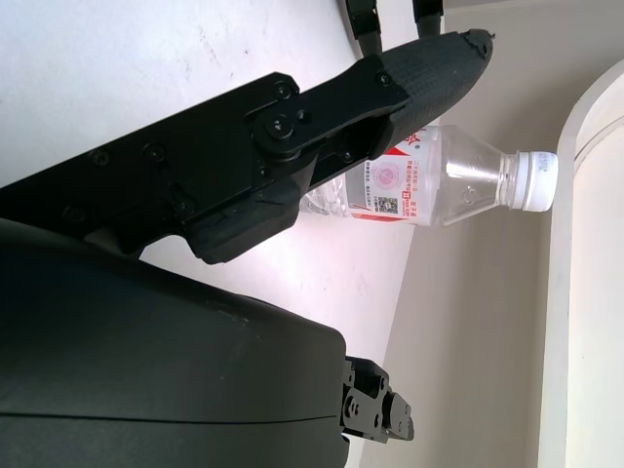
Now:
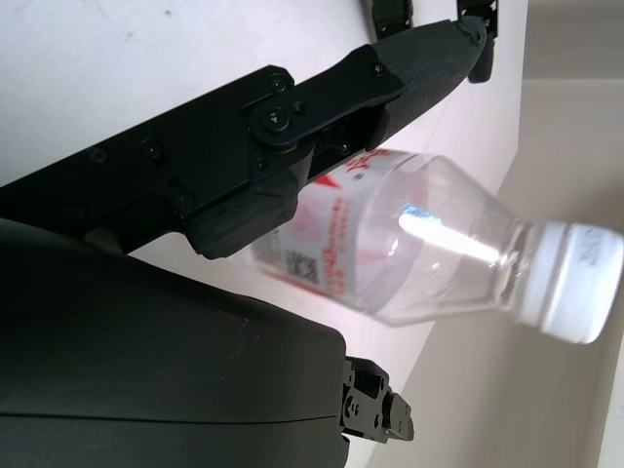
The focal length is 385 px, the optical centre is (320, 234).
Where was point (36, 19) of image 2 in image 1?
[196, 85]
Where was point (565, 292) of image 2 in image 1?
[535, 187]
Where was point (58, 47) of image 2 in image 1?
[206, 99]
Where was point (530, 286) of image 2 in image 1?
[517, 188]
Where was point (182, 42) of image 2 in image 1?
[255, 73]
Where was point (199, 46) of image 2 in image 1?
[263, 73]
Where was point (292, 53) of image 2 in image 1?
[307, 58]
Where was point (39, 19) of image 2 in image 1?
[198, 85]
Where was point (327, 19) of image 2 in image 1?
[321, 26]
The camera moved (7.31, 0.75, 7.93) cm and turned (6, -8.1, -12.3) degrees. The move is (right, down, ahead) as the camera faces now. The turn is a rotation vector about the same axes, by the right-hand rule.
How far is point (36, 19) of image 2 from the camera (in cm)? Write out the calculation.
In image 1: (196, 85)
Lens distortion: small
Without the rotation = (196, 85) rotated by (-6, 8.1, 12.3) degrees = (285, 117)
Disparity in x = 285 - 36 = 249 px
Pixels from centre = 285 - 320 = -35 px
Depth = (focal length × move right - pixels from centre × move ahead) / disparity = (385 × 7.31 - (-35) × 7.93) / 249 = (2814.35 - (-277.55)) / 249 = 3091.9 / 249 = 12.4 cm
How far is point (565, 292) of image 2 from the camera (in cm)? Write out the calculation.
In image 1: (535, 187)
Lens distortion: small
Without the rotation = (535, 187) rotated by (-6, 8.1, 12.3) degrees = (614, 282)
Disparity in x = 614 - 565 = 49 px
Pixels from centre = 614 - 320 = 294 px
Depth = (focal length × move right - pixels from centre × move ahead) / disparity = (385 × 7.31 - 294 × 7.93) / 49 = (2814.35 - 2331.42) / 49 = 482.93 / 49 = 9.9 cm
